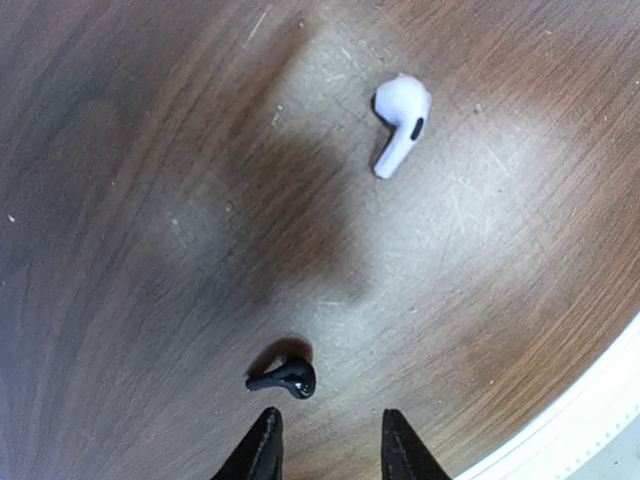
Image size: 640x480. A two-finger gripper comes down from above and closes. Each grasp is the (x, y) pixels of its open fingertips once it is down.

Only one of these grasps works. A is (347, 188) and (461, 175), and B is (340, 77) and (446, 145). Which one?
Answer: B

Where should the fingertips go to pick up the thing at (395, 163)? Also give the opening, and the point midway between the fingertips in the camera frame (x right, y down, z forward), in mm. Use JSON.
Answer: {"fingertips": [[338, 134], [455, 119]], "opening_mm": 40, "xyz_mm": [23, -40, 102]}

